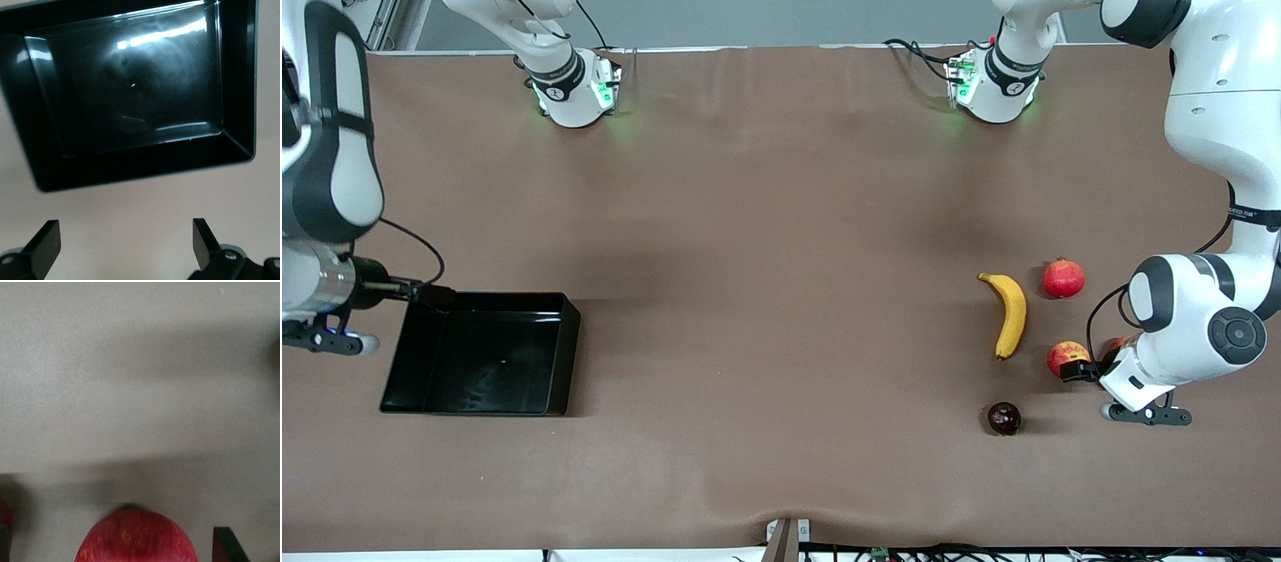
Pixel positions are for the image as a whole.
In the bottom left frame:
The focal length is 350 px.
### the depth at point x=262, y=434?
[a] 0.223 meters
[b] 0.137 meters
a

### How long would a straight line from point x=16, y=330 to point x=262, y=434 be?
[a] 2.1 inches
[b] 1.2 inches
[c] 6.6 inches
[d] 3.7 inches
c

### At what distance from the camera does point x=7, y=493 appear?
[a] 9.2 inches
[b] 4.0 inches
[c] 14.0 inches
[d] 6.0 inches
a

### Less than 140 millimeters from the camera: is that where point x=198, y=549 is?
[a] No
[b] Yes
a

